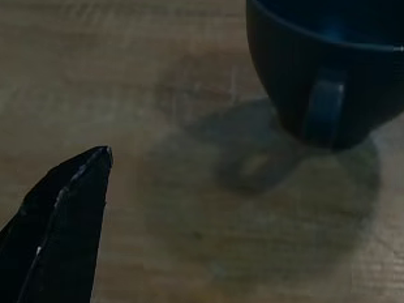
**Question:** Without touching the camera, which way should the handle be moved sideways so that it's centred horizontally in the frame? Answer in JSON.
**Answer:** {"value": "left"}

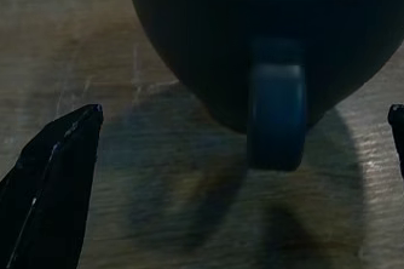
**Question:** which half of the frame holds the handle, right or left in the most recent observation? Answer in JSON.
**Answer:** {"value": "right"}

